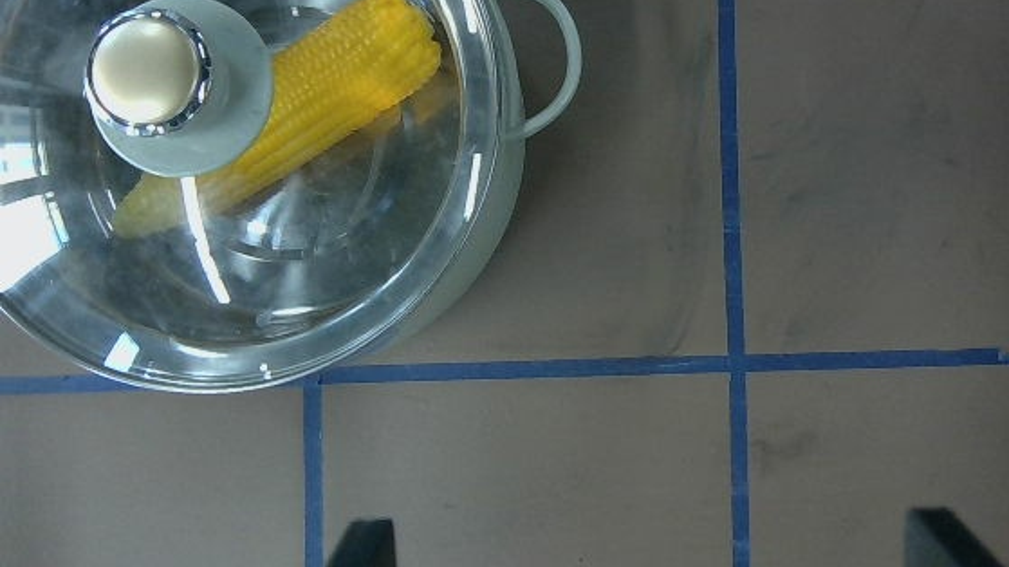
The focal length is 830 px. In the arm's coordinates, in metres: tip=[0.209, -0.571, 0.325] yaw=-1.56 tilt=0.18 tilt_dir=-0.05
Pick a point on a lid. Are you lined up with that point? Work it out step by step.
Lid: at (235, 96)
Where the gripper would land: (600, 374)
Offset right in the image ≈ -0.139 m
Offset up in the image ≈ 0.121 m
Image right, in the arm's axes = (cos(yaw), sin(yaw)) = (cos(-1.56), sin(-1.56)) = (0.011, -1.000)
Image up, in the arm's axes = (-sin(yaw), cos(yaw)) = (1.000, 0.011)
Move = offset right × image right + offset up × image up = -0.139 × (0.011, -1.000) + 0.121 × (1.000, 0.011) = (0.119, 0.140) m
New position = tip + move = (0.209, -0.571) + (0.119, 0.140) = (0.328, -0.431) m
Distance to move = √(0.119² + 0.140²) = 0.184 m
Lined up (within 0.02 m)? 0.184 ≥ 0.02, so no
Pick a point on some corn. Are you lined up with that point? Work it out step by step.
Corn: at (343, 89)
Where the gripper would land: (600, 374)
Offset right in the image ≈ -0.120 m
Offset up in the image ≈ 0.142 m
Image right, in the arm's axes = (cos(yaw), sin(yaw)) = (cos(-1.56), sin(-1.56)) = (0.011, -1.000)
Image up, in the arm's axes = (-sin(yaw), cos(yaw)) = (1.000, 0.011)
Move = offset right × image right + offset up × image up = -0.120 × (0.011, -1.000) + 0.142 × (1.000, 0.011) = (0.141, 0.122) m
New position = tip + move = (0.209, -0.571) + (0.141, 0.122) = (0.350, -0.449) m
Distance to move = √(0.141² + 0.122²) = 0.186 m
Lined up (within 0.02 m)? 0.186 ≥ 0.02, so no
